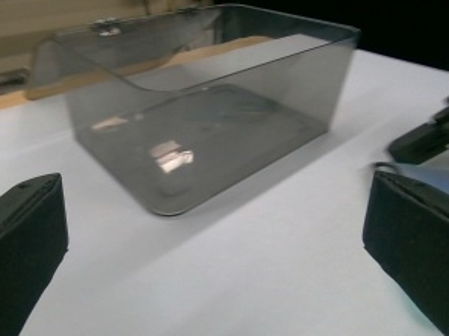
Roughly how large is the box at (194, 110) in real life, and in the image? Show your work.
Physical size ≈ 24.7 cm
Endpoints: (73, 126), (340, 91)
Apparent size = √((340 - 73)² + (126 - 91)²) = 269 px
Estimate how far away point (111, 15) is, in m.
1.42
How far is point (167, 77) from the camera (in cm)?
39.2
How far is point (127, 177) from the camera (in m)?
0.25
